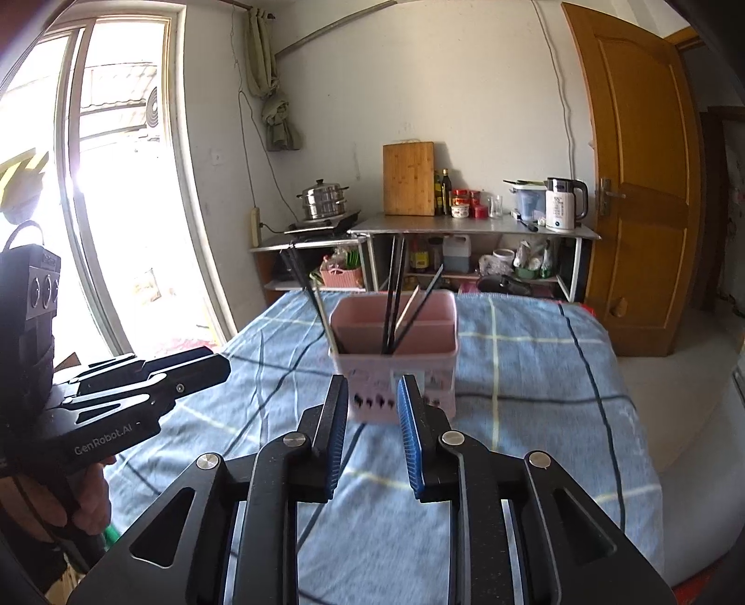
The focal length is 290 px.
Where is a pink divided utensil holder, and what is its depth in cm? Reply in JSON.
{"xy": [366, 373], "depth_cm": 32.6}
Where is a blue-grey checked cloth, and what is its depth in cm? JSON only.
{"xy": [539, 381], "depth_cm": 36.2}
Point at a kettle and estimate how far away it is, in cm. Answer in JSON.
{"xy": [562, 217], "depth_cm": 97.3}
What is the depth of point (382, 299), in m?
0.380
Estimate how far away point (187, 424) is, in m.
0.371
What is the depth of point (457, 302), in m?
0.606
